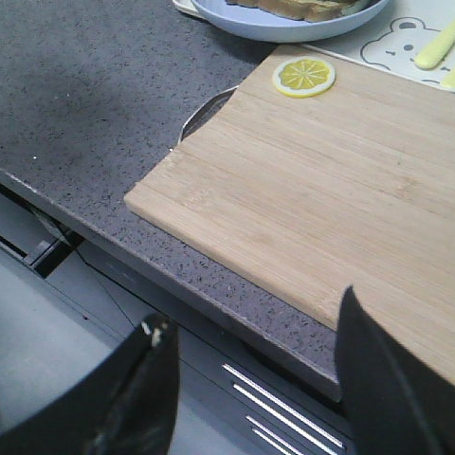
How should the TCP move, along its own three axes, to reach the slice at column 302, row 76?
right by 49 millimeters; up by 40 millimeters; forward by 359 millimeters
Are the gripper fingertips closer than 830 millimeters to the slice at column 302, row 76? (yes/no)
yes
